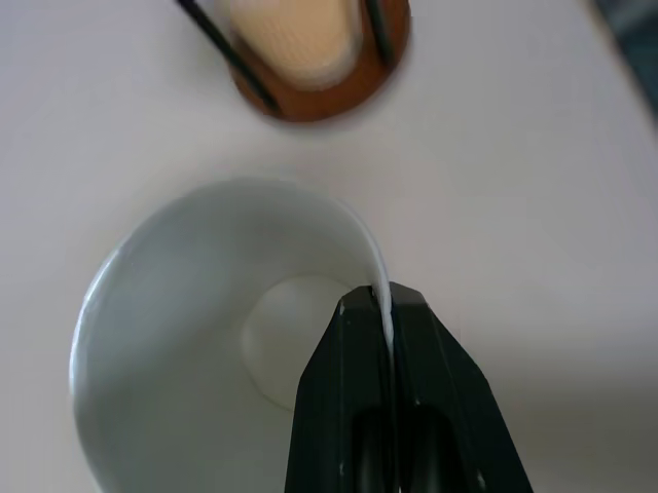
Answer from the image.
Is the spot at pixel (620, 124) more than 10 cm from where the picture was taken?
yep
Depth comparison between the spot at pixel (161, 337) and the spot at pixel (618, 68): which is farther?
spot at pixel (618, 68)
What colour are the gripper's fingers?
The gripper's fingers are black.
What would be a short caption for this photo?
Gripper holding a dish's rim
What depth does the camera see the point @ (195, 307) at? (in cm) Number only.
11.8
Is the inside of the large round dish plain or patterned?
Plain
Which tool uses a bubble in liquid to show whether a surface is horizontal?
A spirit level
